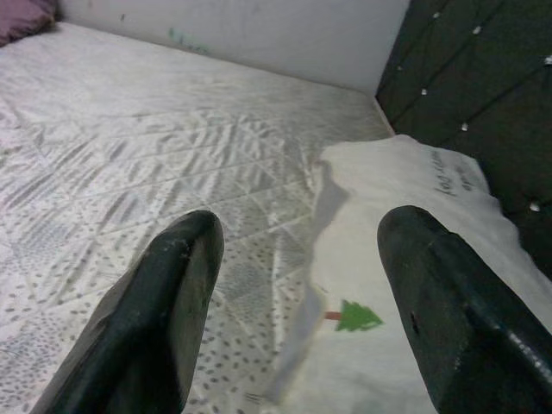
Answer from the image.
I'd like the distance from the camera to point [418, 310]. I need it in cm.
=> about 8.1 cm
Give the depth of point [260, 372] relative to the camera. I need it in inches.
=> about 16.9 in
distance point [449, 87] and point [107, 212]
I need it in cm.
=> about 81.4 cm
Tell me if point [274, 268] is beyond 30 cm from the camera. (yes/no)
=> yes
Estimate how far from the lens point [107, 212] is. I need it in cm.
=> about 57.5 cm
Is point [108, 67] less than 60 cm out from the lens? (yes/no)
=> no
